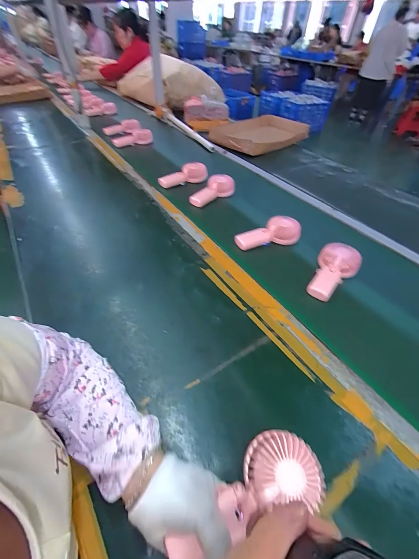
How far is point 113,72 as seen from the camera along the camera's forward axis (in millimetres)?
1798

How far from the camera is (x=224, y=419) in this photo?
37.0cm

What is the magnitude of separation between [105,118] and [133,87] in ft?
1.35

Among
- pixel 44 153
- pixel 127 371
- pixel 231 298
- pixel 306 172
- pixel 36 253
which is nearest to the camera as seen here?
pixel 127 371

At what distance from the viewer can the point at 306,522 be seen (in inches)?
6.08

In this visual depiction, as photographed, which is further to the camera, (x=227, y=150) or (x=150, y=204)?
(x=227, y=150)

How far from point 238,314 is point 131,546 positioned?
1.147 ft

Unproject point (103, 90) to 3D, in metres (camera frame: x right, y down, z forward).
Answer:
(-0.761, -1.357, 1.784)

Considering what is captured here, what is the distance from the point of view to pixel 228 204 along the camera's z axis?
0.85 metres

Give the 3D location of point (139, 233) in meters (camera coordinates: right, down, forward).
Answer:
(-0.194, -0.127, 0.691)

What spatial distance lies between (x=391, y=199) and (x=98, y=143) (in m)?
1.19

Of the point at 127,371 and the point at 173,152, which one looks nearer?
the point at 127,371

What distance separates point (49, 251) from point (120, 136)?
0.84m

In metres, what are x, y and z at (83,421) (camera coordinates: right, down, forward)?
(-0.154, 0.173, 0.304)

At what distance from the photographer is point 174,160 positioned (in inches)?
44.11

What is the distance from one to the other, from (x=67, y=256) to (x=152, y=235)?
21.9 cm

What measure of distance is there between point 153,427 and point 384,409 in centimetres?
35.1

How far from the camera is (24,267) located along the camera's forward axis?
1.959 feet

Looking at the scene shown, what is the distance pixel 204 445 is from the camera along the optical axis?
342mm

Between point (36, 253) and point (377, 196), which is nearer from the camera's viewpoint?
point (36, 253)

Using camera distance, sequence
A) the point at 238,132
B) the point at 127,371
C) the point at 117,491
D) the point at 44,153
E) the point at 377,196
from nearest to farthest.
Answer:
1. the point at 117,491
2. the point at 127,371
3. the point at 377,196
4. the point at 44,153
5. the point at 238,132

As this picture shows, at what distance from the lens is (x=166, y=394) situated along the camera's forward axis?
1.284 ft

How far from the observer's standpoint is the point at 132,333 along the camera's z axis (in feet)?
1.52
